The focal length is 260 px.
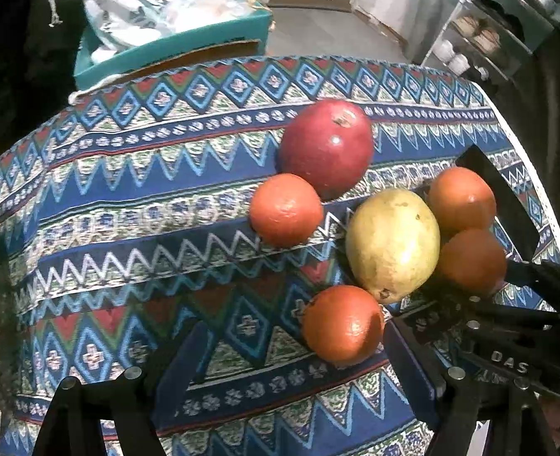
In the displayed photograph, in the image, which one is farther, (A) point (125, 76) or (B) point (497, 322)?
(A) point (125, 76)

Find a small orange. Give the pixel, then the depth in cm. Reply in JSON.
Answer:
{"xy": [343, 323], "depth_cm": 12.2}

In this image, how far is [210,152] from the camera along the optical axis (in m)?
0.196

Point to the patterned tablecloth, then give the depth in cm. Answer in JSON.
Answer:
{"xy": [130, 228], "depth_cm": 15.5}

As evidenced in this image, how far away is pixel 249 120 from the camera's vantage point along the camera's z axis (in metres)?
0.213

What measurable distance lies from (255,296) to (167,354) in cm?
8.7

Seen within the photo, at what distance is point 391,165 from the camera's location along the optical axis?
0.738 ft

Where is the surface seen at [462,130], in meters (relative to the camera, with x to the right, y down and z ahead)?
(0.241, -0.138, 0.260)

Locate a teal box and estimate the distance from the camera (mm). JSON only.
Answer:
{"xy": [171, 49], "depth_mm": 314}

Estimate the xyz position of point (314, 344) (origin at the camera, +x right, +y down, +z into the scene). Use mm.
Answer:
(18, 62, 126)

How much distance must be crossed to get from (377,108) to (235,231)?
0.658 ft

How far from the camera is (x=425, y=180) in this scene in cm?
22.5

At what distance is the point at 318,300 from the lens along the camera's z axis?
0.135 m

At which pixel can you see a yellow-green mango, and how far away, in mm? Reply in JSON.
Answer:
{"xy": [394, 244], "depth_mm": 130}

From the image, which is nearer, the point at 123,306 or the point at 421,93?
the point at 123,306

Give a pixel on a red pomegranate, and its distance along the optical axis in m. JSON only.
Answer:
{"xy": [329, 146], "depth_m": 0.153}

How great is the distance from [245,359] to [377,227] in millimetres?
113

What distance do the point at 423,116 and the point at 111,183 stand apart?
0.332 metres

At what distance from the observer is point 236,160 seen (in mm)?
198

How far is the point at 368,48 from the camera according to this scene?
1.012 m

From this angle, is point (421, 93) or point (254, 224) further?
point (421, 93)

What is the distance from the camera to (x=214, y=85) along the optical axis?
0.211 metres
